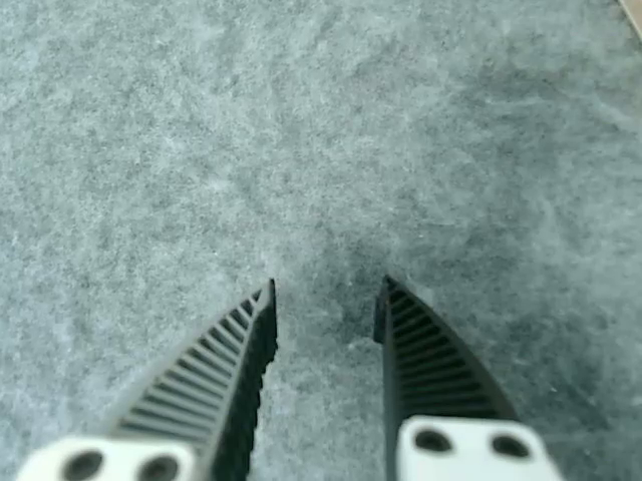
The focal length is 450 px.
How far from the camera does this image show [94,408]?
15.8 cm

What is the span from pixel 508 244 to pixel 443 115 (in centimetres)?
4.7

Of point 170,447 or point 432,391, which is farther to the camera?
point 432,391

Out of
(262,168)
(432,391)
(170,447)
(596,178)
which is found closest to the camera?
(170,447)

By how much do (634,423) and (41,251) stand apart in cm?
20.5

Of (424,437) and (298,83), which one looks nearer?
(424,437)

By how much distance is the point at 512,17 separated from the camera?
0.15 metres

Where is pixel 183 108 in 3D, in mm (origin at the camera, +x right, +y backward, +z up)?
(-52, -172, 51)

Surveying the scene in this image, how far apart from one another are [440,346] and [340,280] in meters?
0.04

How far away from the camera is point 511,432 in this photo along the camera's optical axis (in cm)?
8.6

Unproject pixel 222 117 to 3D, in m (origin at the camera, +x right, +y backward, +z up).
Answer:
(-0.036, -0.168, 0.046)

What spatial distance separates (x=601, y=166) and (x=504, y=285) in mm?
45

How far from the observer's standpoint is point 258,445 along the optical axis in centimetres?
14.2

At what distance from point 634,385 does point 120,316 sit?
162 mm

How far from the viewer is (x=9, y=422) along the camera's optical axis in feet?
0.54

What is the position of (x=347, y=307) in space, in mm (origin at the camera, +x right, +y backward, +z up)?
(9, -144, -20)

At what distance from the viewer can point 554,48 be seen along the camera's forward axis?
144mm

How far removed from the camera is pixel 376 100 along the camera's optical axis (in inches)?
6.11

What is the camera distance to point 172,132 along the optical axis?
17.2cm

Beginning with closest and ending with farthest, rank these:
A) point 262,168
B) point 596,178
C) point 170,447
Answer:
point 170,447 < point 596,178 < point 262,168

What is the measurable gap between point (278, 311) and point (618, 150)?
0.376 feet

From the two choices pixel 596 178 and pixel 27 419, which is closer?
pixel 596 178

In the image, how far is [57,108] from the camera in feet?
0.61
